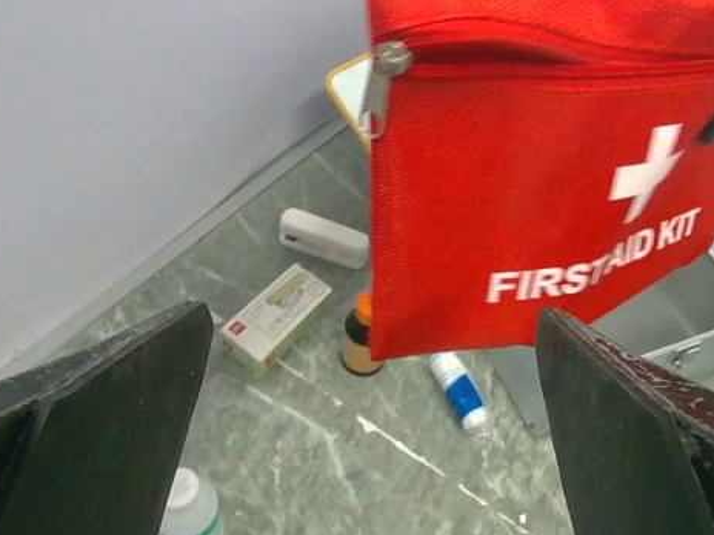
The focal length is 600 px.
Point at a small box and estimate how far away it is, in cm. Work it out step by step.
Pixel: (263, 329)
Edge pixels: (236, 357), (315, 277)
Apparent size = √((315 - 236)² + (357 - 277)²) = 112 px
True size ≈ 11.4 cm
Distance from the camera = focal length · true size / apparent size = 600 · 11.4 / 112 = 61.1 cm
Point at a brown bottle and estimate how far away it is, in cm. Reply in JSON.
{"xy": [356, 358], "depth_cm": 58.6}
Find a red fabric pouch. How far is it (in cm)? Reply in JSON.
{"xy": [543, 176], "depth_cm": 19.0}
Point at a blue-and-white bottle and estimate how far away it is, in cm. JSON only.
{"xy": [451, 374], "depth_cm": 59.1}
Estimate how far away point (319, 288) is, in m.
0.629
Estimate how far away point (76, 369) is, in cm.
9.9
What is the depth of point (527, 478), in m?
0.562
